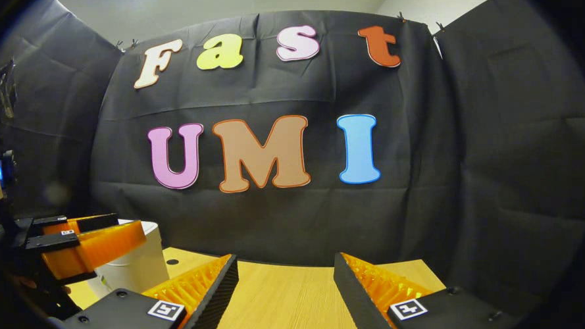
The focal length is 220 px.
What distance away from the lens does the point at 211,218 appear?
76.9cm

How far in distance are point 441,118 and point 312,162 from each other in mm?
591

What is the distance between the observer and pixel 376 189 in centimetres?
72.7

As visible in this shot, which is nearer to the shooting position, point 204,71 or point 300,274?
point 300,274

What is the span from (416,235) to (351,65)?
801 mm

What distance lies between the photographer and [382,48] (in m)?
0.80

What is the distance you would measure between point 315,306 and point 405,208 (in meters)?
0.50

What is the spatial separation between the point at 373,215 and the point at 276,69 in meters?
0.74

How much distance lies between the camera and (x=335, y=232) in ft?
2.39

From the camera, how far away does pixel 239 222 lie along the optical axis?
0.76 meters

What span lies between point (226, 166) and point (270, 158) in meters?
0.17

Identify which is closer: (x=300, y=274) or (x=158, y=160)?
(x=300, y=274)

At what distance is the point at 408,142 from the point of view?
0.73 m

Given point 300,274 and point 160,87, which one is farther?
point 160,87

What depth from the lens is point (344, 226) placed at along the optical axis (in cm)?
72.7

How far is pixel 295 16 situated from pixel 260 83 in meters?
0.52

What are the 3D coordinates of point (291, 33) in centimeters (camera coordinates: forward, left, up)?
(83.4, -0.7, 68.9)

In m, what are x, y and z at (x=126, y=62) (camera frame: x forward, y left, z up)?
(0.794, 0.881, 0.661)

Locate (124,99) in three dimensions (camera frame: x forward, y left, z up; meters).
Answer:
(0.785, 0.815, 0.387)

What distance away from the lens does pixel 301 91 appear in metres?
0.77

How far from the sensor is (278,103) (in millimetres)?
774
